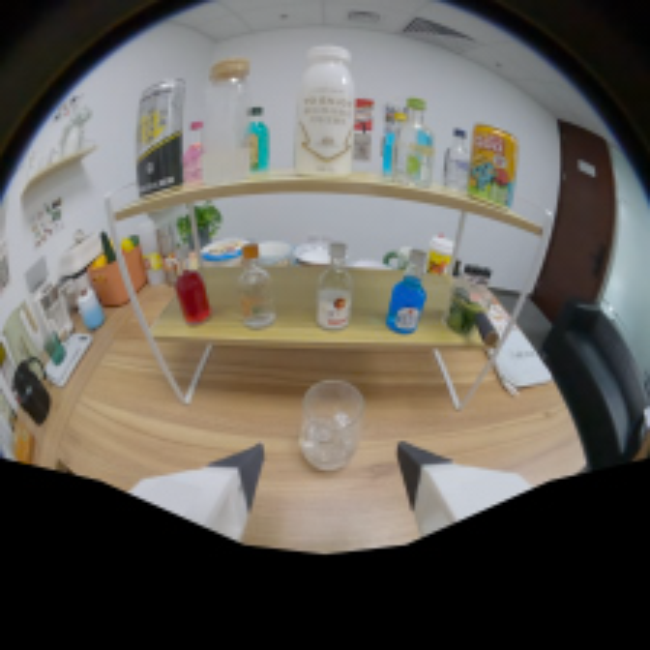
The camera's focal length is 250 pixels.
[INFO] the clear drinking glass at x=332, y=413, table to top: 0.132 metres
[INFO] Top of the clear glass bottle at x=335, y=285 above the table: 0.251 metres
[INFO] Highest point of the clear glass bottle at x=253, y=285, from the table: 0.251 metres
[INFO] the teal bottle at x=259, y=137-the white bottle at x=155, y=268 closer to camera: the teal bottle
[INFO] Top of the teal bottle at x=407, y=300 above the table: 0.252 metres
